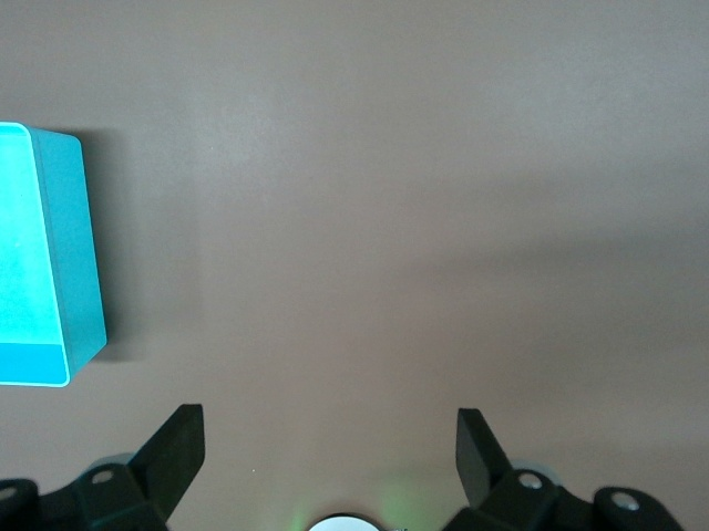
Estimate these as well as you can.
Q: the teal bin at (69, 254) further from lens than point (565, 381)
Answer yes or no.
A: no
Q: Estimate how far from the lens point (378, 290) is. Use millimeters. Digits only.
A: 605
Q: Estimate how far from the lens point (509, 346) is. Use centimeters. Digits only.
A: 62.3
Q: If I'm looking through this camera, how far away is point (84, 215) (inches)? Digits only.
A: 22.7
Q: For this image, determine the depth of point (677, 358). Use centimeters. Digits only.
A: 62.2
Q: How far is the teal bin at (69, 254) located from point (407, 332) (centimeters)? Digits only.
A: 45.9
